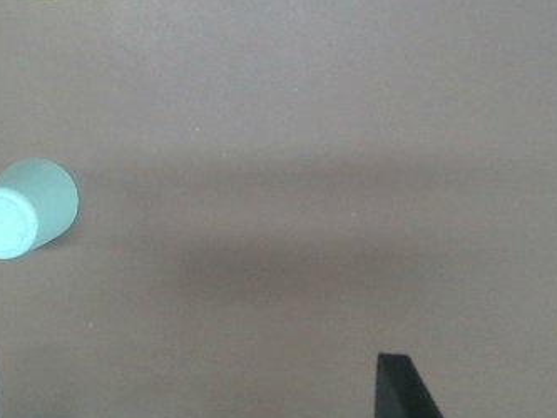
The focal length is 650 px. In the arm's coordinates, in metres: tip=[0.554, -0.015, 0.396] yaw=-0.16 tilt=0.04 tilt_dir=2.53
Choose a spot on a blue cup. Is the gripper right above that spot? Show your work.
Blue cup: pixel (27, 206)
Going straight down, the gripper lands at: (236, 156)
Gap right in the image ≈ -0.155 m
Gap up in the image ≈ -0.025 m
Image right, in the arm's axes = (cos(yaw), sin(yaw)) = (cos(-0.16), sin(-0.16)) = (0.987, -0.159)
Image up, in the arm's axes = (-sin(yaw), cos(yaw)) = (0.159, 0.987)
Move = gap right * image right + gap up * image up = -0.155 * (0.987, -0.159) + (-0.025) * (0.159, 0.987) = (-0.157, 0.000) m
Target = tip + move = (0.554, -0.015) + (-0.157, 0.000) = (0.397, -0.015) m
Distance to move = sqrt((-0.157)^2 + 0.000^2) = 0.157 m
Lined up (within 0.02 m)? 0.157 >= 0.02, so no
